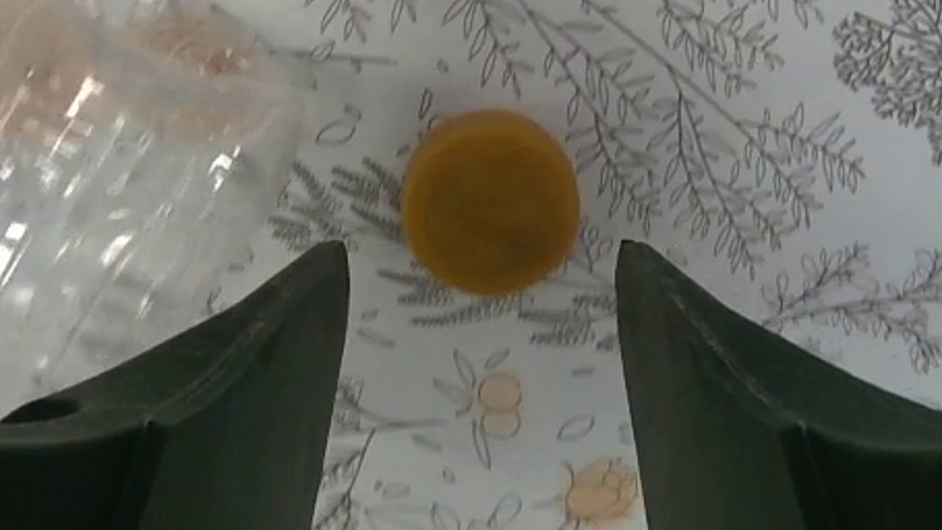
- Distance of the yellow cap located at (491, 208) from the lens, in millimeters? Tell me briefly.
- It's about 178 mm away.
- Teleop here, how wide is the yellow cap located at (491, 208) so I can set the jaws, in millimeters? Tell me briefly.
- 38 mm or so.
